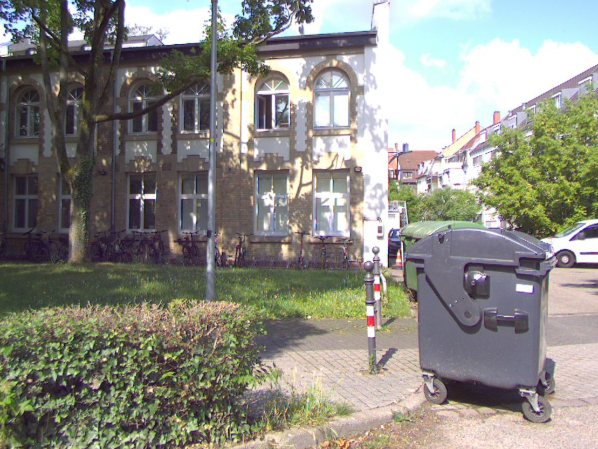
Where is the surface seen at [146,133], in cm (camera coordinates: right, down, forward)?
(-586, -335, 1975)

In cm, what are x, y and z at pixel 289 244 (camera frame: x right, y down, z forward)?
(-39, 68, 1924)

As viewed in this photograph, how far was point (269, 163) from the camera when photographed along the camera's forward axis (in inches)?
759

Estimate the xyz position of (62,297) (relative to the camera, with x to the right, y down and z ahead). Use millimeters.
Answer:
(-3594, 1074, 7704)

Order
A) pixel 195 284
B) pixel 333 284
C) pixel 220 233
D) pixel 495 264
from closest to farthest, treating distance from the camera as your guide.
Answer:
pixel 495 264
pixel 195 284
pixel 333 284
pixel 220 233

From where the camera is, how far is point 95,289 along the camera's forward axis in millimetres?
8356

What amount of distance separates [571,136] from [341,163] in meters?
16.6

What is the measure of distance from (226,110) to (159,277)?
34.1ft

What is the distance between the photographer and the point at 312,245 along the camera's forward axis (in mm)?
19153

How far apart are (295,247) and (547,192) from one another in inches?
691

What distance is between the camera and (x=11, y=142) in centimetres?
2026

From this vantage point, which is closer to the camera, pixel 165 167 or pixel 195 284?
pixel 195 284

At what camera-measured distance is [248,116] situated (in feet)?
63.4

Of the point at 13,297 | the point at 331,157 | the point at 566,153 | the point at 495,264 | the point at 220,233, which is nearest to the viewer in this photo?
the point at 495,264

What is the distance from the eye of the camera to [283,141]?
1932 centimetres

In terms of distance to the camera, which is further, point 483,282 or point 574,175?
point 574,175

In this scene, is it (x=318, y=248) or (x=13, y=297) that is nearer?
(x=13, y=297)

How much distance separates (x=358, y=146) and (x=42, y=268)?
1150 centimetres

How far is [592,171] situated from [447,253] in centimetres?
2789

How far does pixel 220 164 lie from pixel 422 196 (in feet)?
212

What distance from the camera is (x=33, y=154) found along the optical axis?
2015 cm

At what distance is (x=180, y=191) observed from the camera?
19645mm

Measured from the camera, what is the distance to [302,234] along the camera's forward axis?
19.2 metres
